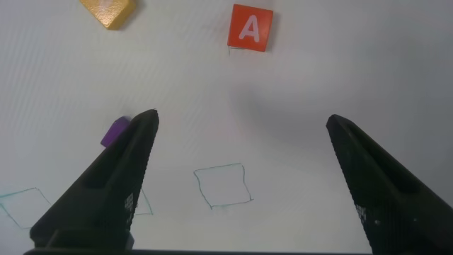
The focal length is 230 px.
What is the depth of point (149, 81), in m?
0.205
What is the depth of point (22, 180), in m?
0.250
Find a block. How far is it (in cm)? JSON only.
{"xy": [250, 23], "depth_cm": 17.1}
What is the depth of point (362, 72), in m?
0.194
